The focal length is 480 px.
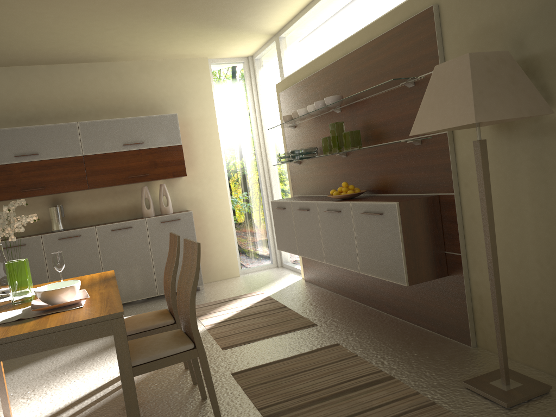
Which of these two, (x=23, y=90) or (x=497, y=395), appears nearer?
(x=497, y=395)

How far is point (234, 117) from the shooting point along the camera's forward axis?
669cm

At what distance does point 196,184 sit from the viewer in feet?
21.0

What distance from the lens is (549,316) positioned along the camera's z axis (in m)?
2.66

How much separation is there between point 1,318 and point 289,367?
5.91 ft

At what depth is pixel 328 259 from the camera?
4.28m

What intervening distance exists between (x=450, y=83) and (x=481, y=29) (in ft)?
2.10

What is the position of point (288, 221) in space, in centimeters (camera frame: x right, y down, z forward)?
(11, 13, 507)

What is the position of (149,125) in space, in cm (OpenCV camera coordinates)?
(-157, -100, 584)

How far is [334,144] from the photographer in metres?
4.14

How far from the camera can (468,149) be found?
3.03m

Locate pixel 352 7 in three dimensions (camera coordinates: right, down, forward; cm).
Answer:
(65, -176, 422)

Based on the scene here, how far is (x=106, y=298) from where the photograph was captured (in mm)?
2625

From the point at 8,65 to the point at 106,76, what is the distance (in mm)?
1065

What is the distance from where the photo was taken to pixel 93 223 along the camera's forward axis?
5.96m

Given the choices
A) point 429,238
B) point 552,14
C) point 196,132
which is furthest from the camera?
point 196,132

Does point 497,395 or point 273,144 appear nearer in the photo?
point 497,395

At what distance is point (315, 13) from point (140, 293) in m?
3.76

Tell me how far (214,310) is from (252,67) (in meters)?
3.46

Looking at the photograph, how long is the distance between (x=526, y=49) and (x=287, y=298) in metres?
3.38

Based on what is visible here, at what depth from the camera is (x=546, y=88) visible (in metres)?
2.46

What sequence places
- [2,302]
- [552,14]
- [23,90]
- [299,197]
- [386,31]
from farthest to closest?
[23,90] → [299,197] → [386,31] → [2,302] → [552,14]

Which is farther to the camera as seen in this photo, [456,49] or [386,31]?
[386,31]
